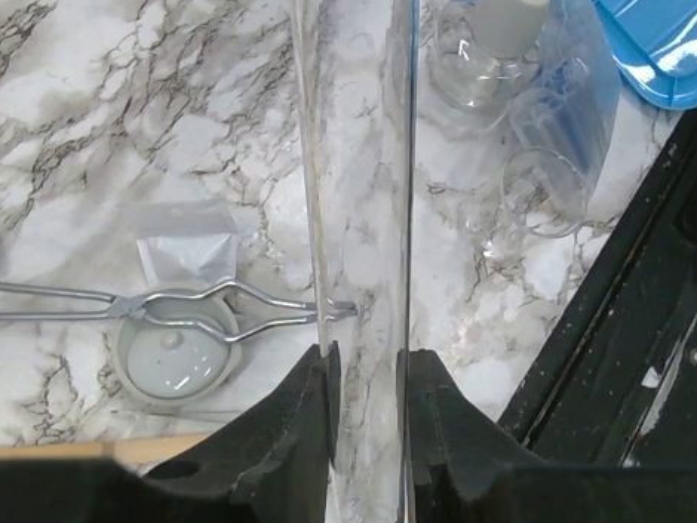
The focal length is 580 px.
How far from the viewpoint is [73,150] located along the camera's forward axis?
354mm

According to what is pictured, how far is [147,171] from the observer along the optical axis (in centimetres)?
35.9

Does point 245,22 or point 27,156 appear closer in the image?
point 27,156

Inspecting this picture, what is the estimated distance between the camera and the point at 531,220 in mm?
407

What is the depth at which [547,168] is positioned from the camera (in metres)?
0.390

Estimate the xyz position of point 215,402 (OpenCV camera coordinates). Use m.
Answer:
(-0.074, 0.079, 0.330)

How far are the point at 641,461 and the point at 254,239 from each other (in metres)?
0.297

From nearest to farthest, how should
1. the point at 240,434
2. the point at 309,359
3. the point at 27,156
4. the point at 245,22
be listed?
the point at 240,434
the point at 309,359
the point at 27,156
the point at 245,22

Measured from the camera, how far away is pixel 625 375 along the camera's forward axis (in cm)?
38.8

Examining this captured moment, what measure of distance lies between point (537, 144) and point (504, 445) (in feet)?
1.066

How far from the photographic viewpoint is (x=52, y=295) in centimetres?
32.8

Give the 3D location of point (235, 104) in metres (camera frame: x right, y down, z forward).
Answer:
(-0.072, -0.100, 0.384)

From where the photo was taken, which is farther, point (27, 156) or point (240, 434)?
point (27, 156)

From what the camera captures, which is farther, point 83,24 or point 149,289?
point 83,24

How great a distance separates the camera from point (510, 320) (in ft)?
1.253

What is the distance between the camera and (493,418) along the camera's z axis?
0.360 m

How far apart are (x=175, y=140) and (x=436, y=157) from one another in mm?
170

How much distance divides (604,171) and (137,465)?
0.376m

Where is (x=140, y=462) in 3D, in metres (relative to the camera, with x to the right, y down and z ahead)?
(-0.108, 0.105, 0.307)

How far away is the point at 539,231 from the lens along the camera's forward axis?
0.405m

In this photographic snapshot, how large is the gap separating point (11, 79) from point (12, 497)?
1.270ft

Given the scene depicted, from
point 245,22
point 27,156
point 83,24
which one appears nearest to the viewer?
point 27,156

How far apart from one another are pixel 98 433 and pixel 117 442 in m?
0.013
